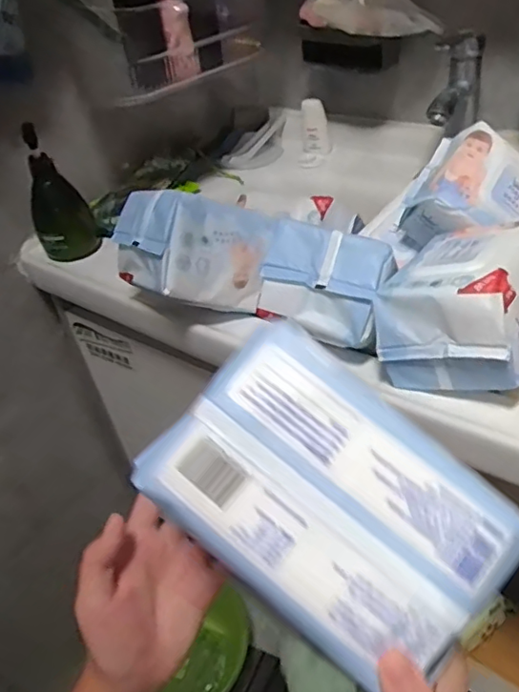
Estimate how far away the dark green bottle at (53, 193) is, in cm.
65.6
